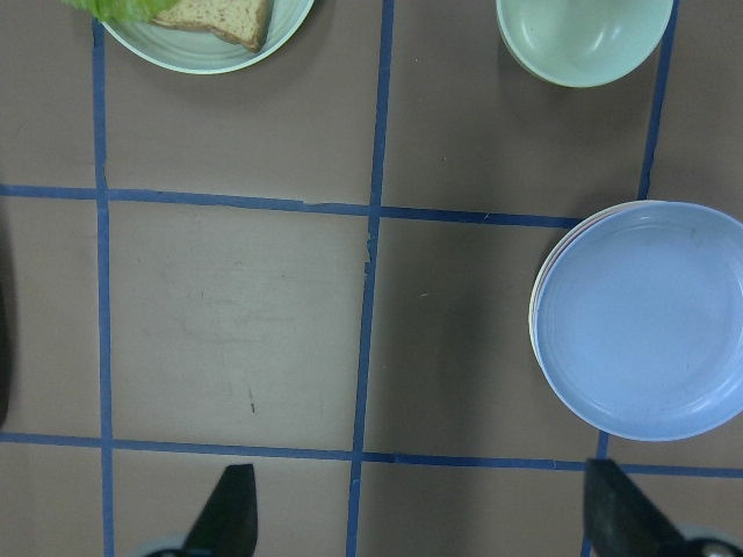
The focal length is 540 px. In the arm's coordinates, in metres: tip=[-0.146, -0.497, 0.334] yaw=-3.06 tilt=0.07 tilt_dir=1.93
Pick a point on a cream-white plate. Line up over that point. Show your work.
Cream-white plate: pixel (179, 51)
Going straight down, the gripper lands at: (380, 276)
Gap right in the picture ≈ -0.169 m
Gap up in the picture ≈ 0.196 m
Picture right, in the arm's axes = (cos(yaw), sin(yaw)) = (cos(-3.06), sin(-3.06)) = (-0.997, -0.082)
Picture up, in the arm's axes = (-sin(yaw), cos(yaw)) = (0.082, -0.997)
Move = gap right × picture right + gap up × picture up = -0.169 × (-0.997, -0.082) + 0.196 × (0.082, -0.997) = (0.185, -0.182) m
Target = tip + move = (-0.146, -0.497) + (0.185, -0.182) = (0.039, -0.679) m
Distance to move = √(0.185² + (-0.182)²) = 0.260 m
Lined up before moving (within 0.02 m)? 0.260 ≥ 0.02, so no
